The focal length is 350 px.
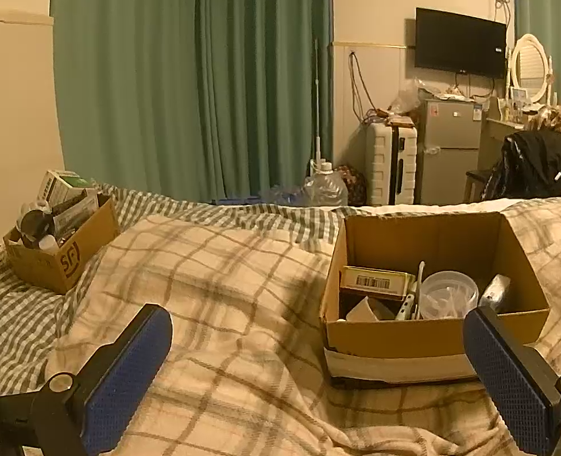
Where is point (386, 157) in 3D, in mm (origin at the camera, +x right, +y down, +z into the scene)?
(622, -413, 1989)

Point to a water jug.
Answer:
(325, 188)

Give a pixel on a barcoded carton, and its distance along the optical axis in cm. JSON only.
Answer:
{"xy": [374, 281], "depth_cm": 37.1}

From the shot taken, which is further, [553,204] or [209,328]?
[553,204]

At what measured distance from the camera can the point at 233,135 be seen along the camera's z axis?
2.446 meters

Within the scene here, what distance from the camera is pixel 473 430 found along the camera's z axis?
0.256 m

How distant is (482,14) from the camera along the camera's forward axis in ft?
6.273

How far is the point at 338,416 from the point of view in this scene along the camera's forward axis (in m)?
0.311

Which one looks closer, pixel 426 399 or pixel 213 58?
pixel 426 399

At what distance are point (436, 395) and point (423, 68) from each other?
2354 millimetres

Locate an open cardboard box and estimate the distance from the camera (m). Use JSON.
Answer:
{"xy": [422, 334], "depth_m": 0.279}

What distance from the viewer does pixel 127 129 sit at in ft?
4.341

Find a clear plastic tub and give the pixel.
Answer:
(448,291)

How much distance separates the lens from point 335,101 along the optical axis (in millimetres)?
2298

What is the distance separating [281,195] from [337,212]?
1.592 meters

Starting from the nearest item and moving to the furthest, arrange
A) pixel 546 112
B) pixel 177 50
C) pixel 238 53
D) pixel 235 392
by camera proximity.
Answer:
pixel 235 392, pixel 546 112, pixel 177 50, pixel 238 53

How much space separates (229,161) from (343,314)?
2.247 metres

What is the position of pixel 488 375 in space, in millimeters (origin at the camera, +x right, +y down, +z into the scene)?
(60, 45, 85)

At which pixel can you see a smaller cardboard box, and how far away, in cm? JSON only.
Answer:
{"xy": [64, 248], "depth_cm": 51.5}

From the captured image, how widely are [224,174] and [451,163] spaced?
1566mm

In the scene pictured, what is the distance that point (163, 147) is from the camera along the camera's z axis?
5.655 feet

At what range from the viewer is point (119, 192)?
78.1cm

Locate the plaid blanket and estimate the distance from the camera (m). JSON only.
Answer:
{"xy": [227, 389], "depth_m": 0.269}
